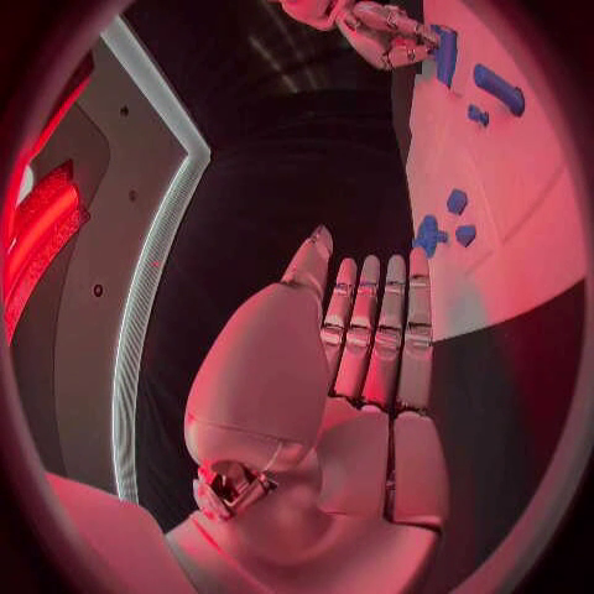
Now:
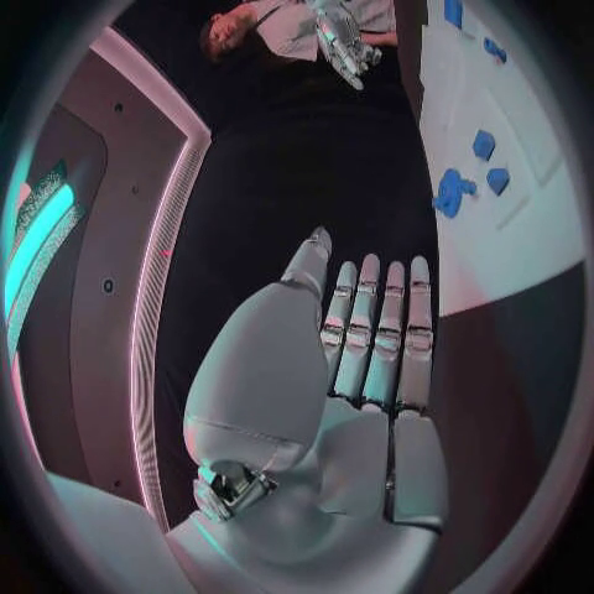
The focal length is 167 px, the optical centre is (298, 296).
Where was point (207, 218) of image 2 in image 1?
[201, 236]
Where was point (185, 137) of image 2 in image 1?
[185, 153]
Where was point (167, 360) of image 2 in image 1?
[152, 373]
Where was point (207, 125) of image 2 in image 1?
[207, 144]
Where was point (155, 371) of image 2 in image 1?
[138, 384]
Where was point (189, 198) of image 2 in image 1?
[185, 214]
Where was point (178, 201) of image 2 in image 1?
[173, 214]
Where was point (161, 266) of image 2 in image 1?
[151, 278]
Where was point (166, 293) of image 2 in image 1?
[155, 306]
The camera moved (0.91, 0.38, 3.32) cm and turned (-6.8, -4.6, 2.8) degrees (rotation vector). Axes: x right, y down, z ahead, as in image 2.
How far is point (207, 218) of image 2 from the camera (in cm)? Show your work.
Match in image 1: (201, 236)
Lens distortion: too large to triangulate
Depth by eye ≈ 94.8 cm
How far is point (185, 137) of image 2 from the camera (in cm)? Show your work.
Match in image 1: (185, 153)
Lens distortion: too large to triangulate
Depth by eye ≈ 103.9 cm
